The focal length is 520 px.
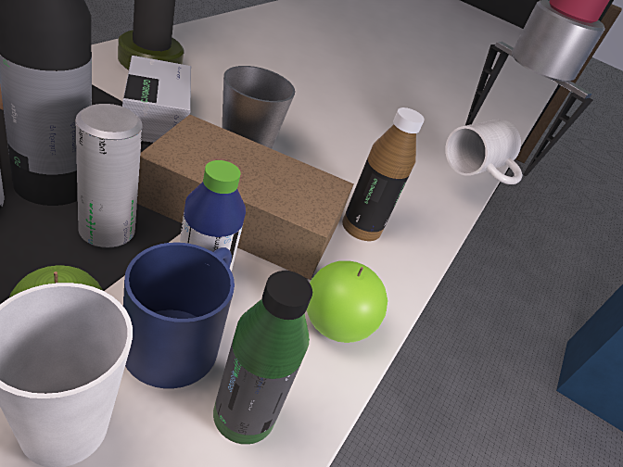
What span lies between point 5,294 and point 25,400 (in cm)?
20.0

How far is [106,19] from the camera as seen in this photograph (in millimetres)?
2280

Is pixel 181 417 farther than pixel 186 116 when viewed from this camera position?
No

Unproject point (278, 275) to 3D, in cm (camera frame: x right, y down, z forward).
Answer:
(-2.1, 2.7, 33.5)

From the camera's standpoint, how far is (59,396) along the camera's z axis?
28.6cm

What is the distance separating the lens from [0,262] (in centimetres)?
47.2

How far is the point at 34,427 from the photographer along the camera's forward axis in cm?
31.1

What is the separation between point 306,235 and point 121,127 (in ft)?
0.650

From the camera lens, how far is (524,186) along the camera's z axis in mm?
2174

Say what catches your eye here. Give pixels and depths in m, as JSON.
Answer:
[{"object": "bottle", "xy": [215, 209], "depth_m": 0.448}, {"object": "mug", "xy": [176, 295], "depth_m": 0.467}, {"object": "box", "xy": [266, 187], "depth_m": 0.553}]

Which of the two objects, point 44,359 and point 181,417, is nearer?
point 44,359

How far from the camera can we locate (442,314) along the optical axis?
4.832 ft

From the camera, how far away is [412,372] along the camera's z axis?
129.2 centimetres

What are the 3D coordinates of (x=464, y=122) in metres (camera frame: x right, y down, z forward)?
(0.285, -0.207, 0.976)

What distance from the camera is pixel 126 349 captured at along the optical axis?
1.041ft

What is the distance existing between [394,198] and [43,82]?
36.9cm

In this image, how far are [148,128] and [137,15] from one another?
21.7 centimetres
